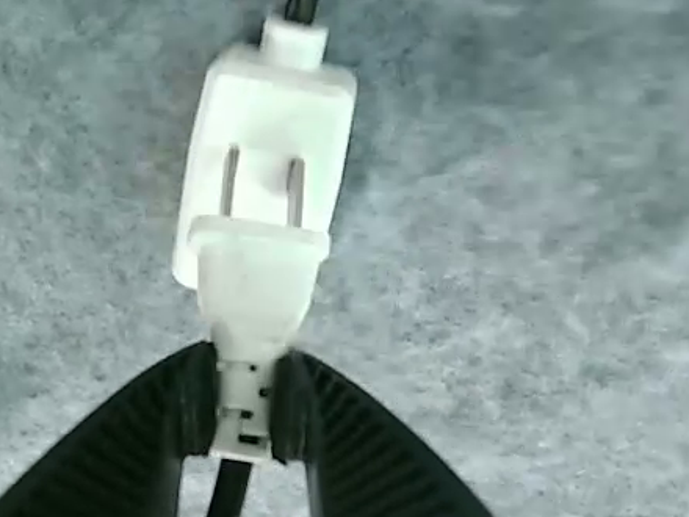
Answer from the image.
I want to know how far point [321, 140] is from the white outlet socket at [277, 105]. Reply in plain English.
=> About 0.011 m, straight-line.
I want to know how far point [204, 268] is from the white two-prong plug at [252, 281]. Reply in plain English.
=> About 0.009 m, straight-line.
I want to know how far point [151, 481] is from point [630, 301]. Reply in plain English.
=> About 0.139 m, straight-line.
